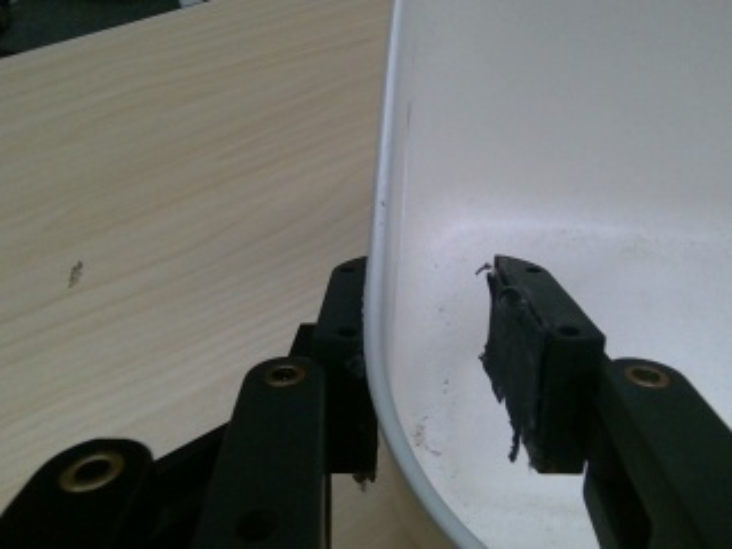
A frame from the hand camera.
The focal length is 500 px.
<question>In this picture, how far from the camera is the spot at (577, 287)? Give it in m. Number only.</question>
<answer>0.228</answer>
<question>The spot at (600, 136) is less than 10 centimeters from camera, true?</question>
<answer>no</answer>
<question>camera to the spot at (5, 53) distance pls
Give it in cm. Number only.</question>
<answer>143.4</answer>
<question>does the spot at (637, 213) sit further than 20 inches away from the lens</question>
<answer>no</answer>
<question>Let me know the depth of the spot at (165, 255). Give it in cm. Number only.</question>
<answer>26.5</answer>
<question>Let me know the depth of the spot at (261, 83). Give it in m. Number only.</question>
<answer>0.347</answer>
